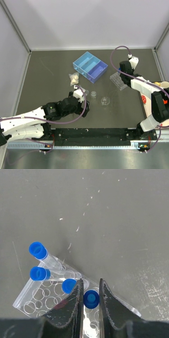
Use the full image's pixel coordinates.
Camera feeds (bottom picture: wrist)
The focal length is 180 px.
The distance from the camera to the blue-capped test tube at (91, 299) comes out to 13 cm.
